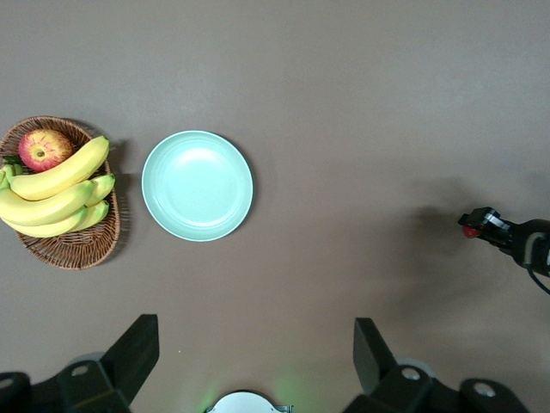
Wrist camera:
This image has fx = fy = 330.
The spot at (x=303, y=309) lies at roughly 0.667 metres from the camera.
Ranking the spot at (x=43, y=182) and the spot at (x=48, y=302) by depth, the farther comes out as the spot at (x=48, y=302).
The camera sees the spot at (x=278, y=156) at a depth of 0.596 metres.
